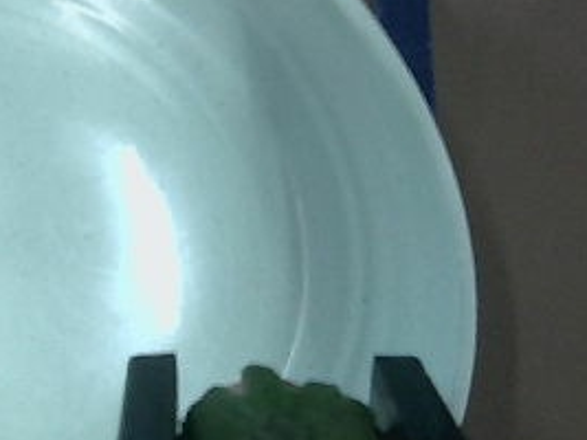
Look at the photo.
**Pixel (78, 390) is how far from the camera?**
~0.216m.

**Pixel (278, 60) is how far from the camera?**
~0.174m.

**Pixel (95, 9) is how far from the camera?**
~0.177m.

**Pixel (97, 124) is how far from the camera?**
~0.189m.

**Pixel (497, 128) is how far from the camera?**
~0.190m.

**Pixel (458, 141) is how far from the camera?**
~0.192m.

